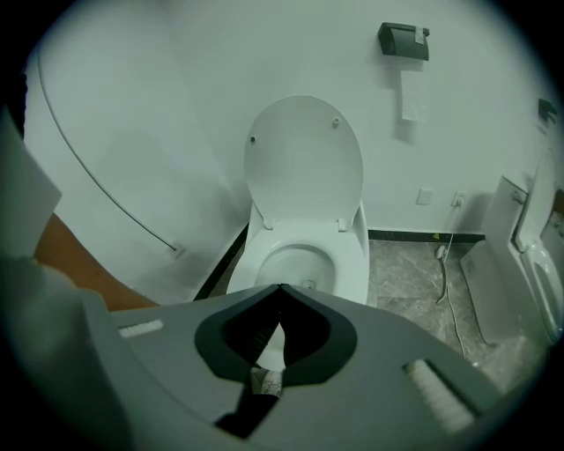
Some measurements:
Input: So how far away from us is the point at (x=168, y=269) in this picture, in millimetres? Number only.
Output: 593
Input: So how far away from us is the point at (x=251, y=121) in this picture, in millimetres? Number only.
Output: 597
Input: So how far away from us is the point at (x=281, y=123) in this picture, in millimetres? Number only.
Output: 329
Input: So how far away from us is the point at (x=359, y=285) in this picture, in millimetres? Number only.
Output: 275
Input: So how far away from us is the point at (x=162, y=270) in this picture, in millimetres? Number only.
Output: 559
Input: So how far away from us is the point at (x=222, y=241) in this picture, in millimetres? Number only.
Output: 979
